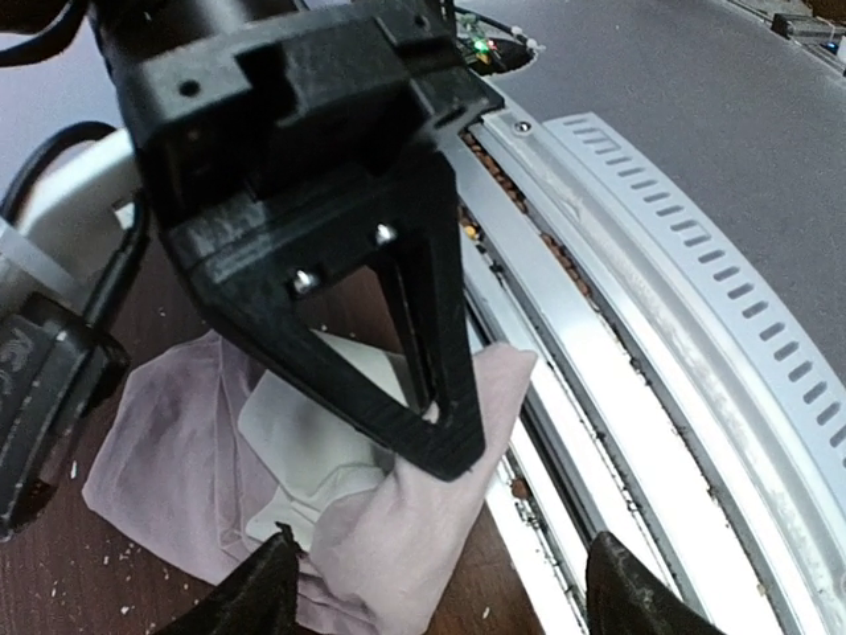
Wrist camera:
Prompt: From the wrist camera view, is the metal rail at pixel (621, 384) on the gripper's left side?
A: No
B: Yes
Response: A

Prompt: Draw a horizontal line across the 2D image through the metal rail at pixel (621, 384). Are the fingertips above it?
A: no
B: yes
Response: A

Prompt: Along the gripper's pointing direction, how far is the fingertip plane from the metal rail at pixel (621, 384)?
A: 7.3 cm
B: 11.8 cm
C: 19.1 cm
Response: A

